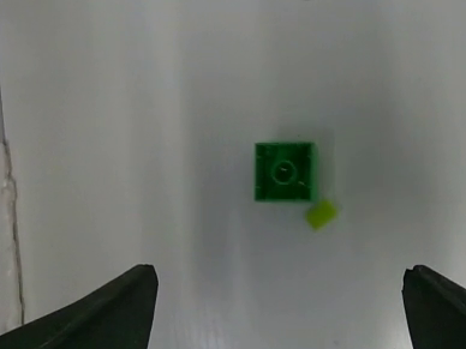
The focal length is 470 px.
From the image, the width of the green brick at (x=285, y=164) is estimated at 0.034 m.
